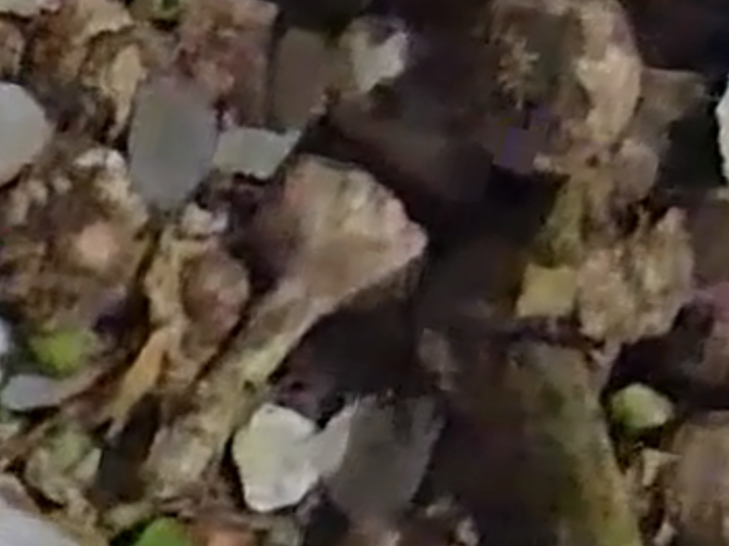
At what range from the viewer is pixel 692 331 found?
0.420m

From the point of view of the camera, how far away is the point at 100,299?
43.1cm

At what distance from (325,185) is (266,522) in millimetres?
97

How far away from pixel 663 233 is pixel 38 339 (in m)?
0.178

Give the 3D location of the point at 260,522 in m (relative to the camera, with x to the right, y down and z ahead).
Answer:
(-0.030, 0.071, 0.431)

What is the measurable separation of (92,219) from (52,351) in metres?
0.041

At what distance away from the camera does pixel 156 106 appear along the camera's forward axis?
16.94 inches

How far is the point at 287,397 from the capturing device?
45.1 centimetres

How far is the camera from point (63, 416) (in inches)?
16.46

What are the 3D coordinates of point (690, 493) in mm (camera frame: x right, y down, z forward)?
(83, 56, 393)

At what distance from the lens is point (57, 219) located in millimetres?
426

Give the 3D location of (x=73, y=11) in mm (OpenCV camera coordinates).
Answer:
(-85, -77, 439)

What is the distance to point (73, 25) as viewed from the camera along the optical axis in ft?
1.440

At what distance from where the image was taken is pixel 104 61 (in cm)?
43.4

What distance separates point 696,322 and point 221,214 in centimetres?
13.7

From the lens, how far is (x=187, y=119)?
0.428m
